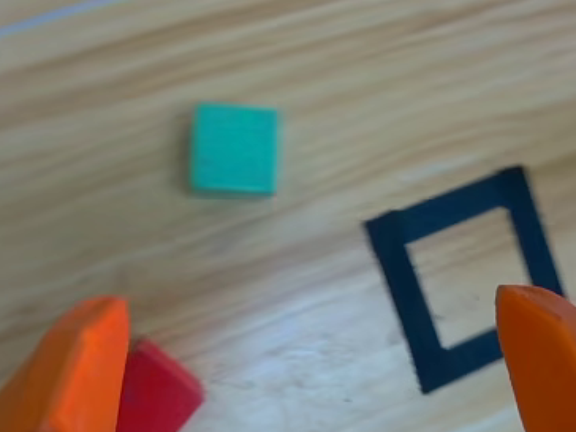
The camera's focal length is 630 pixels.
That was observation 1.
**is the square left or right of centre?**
right

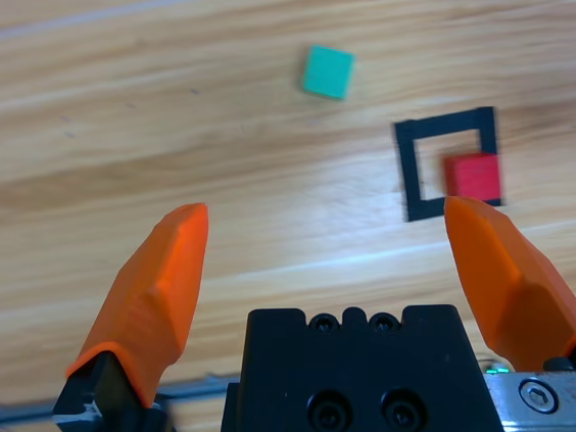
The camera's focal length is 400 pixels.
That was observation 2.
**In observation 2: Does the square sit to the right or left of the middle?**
right

